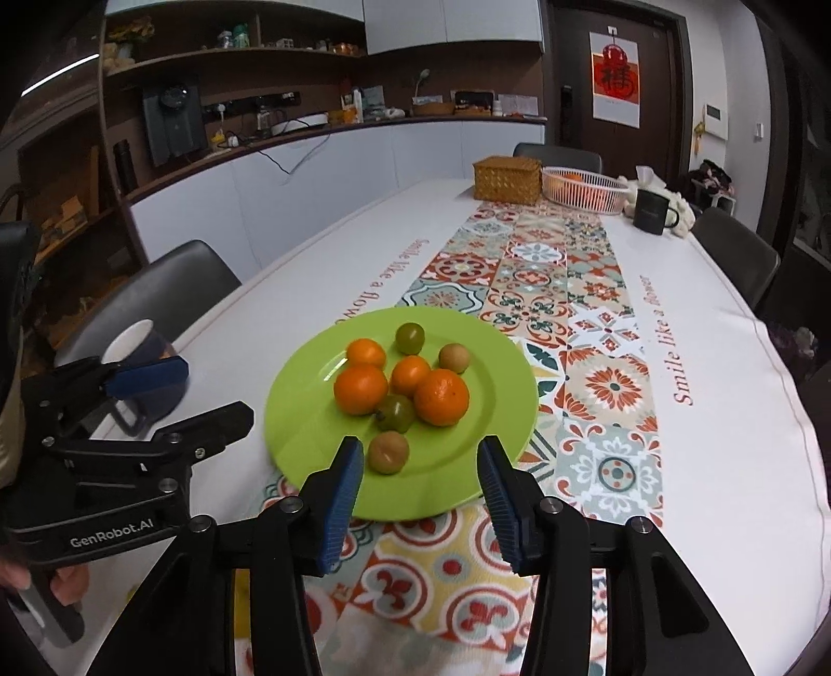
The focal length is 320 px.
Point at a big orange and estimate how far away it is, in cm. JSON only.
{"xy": [360, 389], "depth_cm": 22.8}
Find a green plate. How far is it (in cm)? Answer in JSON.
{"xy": [302, 416], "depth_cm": 24.3}
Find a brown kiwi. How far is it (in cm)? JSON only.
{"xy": [388, 453], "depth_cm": 20.0}
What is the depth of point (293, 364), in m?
0.278
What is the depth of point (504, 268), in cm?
42.8
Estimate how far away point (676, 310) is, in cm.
33.5
